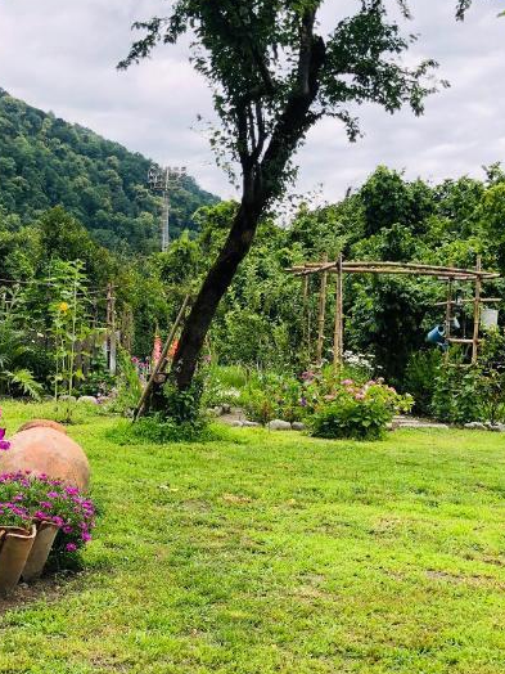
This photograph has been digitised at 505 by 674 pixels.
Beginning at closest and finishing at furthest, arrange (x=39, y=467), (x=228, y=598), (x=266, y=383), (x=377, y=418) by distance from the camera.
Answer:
(x=228, y=598)
(x=39, y=467)
(x=377, y=418)
(x=266, y=383)

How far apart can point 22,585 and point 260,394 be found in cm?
862

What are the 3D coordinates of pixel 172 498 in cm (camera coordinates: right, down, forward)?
(-68, 137, 580)

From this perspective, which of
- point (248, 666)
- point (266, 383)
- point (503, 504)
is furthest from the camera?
point (266, 383)

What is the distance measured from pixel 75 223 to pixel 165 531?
19.5 metres

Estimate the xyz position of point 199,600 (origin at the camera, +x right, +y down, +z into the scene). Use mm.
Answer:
(-277, 1386, 3546)

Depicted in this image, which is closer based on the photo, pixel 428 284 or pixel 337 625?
pixel 337 625

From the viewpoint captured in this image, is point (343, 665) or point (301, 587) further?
point (301, 587)

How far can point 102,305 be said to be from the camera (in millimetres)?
17035

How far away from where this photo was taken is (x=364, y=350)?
1546 cm

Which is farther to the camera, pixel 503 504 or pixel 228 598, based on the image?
pixel 503 504

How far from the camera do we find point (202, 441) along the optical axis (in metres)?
8.95

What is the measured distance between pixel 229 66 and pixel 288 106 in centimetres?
91

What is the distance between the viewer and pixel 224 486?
20.8 ft

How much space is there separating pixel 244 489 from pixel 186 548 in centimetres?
190

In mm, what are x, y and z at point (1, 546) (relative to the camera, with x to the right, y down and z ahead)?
(-1273, 1060, 3417)

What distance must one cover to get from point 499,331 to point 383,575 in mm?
10309

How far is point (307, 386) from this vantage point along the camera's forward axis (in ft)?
37.4

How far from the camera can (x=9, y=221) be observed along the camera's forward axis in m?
26.9

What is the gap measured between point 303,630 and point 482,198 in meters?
14.7

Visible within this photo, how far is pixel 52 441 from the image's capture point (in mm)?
5165

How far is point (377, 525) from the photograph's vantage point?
5.24 metres

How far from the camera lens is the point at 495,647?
3.15 metres
